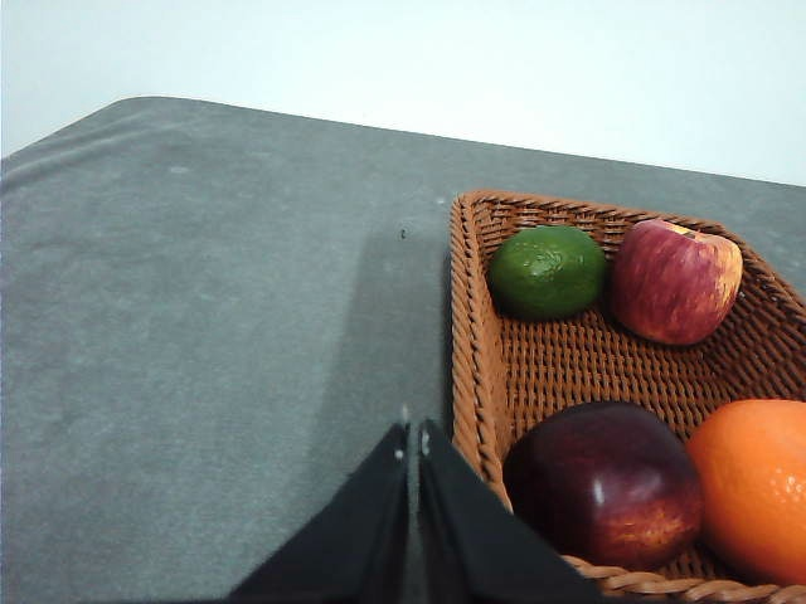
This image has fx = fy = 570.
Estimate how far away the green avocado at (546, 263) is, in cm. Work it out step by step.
Actual size ≈ 5.9 cm
Endpoints: (543, 225), (552, 320)
Apparent size = √((552 - 543)² + (320 - 225)²) = 95 px
Depth = focal length × actual size / apparent size = 570 × 5.9 / 95 = 35.4 cm
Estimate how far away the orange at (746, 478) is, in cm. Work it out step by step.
Actual size ≈ 6.5 cm
Endpoints: (746, 400), (746, 570)
Apparent size = 570 - 400 = 170 px
Depth = focal length × actual size / apparent size = 570 × 6.5 / 170 = 21.8 cm
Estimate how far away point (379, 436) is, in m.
0.282
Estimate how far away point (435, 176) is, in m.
0.601
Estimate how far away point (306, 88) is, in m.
0.700
